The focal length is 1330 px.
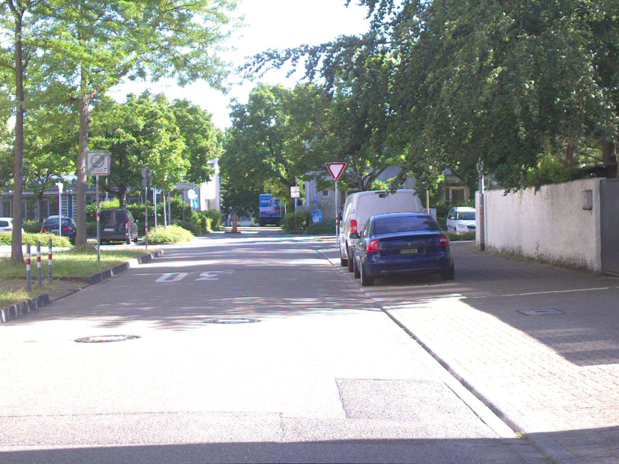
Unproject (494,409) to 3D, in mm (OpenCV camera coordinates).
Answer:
(1453, 1386, 10431)

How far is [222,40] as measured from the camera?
141ft

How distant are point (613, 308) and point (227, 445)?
36.1ft

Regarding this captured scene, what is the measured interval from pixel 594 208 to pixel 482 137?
3.88 metres

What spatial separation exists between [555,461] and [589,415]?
1.67 m

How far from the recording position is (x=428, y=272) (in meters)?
25.4

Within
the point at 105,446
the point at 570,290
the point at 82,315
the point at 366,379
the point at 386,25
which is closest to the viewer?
the point at 105,446

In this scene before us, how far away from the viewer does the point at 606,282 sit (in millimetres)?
23648

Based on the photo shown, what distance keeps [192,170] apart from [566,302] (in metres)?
50.0

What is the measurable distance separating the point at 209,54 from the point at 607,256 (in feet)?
71.6

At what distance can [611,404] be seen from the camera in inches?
404

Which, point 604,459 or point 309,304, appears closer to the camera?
point 604,459

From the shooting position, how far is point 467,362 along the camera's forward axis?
13333 millimetres

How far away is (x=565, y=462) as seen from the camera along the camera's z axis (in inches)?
321

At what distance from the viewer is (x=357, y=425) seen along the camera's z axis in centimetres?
957

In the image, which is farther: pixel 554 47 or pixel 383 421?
pixel 554 47

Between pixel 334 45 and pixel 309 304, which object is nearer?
pixel 309 304

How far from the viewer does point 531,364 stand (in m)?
13.0

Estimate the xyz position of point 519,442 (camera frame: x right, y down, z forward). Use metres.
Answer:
(1.42, 1.41, 8.97)

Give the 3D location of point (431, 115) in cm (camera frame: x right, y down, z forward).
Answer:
(228, -216, 2473)

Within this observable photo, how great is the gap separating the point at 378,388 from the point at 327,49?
12.8 meters

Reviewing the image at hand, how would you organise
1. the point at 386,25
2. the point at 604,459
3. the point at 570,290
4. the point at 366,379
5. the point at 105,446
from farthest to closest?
1. the point at 386,25
2. the point at 570,290
3. the point at 366,379
4. the point at 105,446
5. the point at 604,459

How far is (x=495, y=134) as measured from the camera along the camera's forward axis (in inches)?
1083
